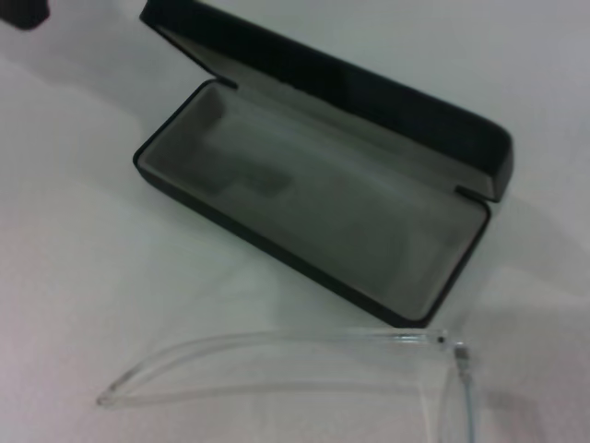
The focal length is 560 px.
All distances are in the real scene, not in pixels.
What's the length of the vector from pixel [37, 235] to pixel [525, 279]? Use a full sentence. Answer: The actual distance between pixel [37, 235] and pixel [525, 279] is close to 26.6 cm.
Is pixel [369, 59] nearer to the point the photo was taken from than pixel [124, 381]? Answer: no
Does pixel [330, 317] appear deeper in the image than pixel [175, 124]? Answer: no
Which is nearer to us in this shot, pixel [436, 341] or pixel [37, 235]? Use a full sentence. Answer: Measured from the camera, the closer of pixel [436, 341] and pixel [37, 235] is pixel [436, 341].
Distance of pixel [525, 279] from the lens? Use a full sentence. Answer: The range from the camera to pixel [525, 279] is 28.7 cm.
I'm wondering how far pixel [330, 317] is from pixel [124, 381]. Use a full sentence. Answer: Pixel [124, 381] and pixel [330, 317] sit about 10.6 cm from each other.
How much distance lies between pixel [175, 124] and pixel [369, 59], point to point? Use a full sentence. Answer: The distance of pixel [175, 124] from pixel [369, 59] is about 13.1 cm.
